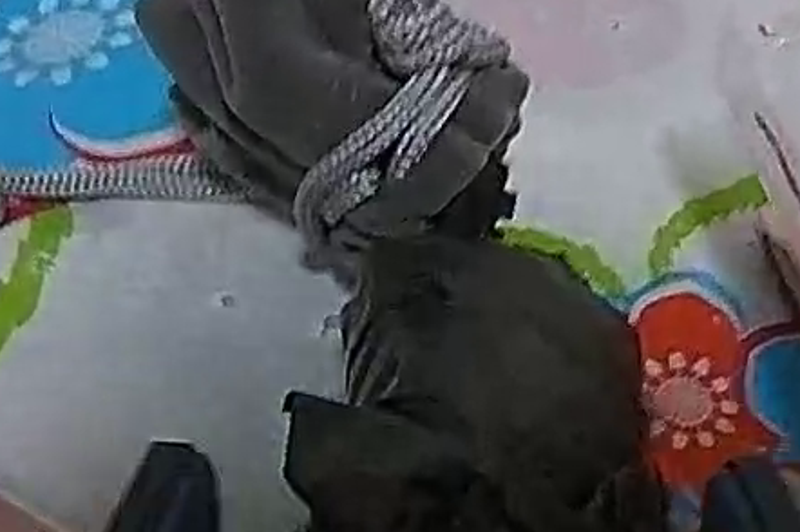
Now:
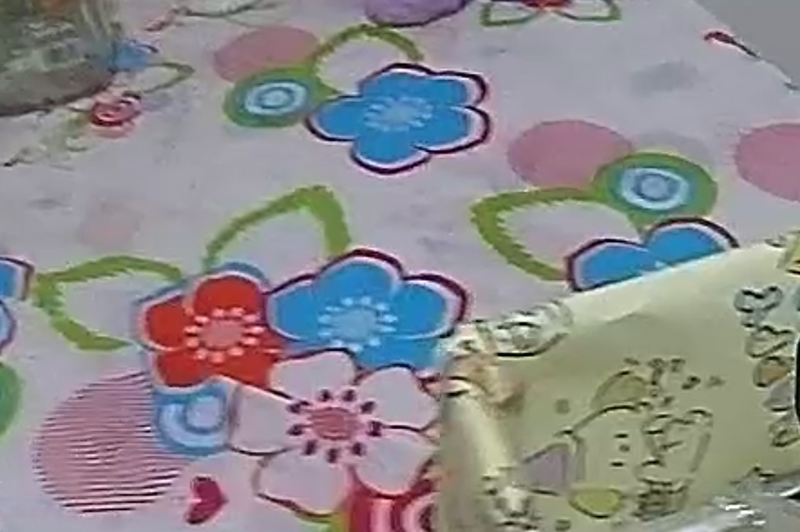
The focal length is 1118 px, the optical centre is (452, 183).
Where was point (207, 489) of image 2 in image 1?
out of view
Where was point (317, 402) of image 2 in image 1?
out of view
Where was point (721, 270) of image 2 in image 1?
out of view
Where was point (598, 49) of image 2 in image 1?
out of view
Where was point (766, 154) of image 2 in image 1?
out of view
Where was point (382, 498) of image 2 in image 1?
out of view
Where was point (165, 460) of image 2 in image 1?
out of view
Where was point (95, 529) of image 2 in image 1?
out of view
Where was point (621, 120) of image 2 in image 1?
out of view
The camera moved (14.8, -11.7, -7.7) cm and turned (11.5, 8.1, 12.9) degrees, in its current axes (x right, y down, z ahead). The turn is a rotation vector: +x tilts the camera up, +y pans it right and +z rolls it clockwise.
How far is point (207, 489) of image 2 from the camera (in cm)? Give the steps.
In image 1: out of view, so can't triangulate
Estimated depth ≈ 33.4 cm
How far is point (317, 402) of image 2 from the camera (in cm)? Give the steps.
In image 1: out of view, so can't triangulate
Estimated depth ≈ 36.2 cm
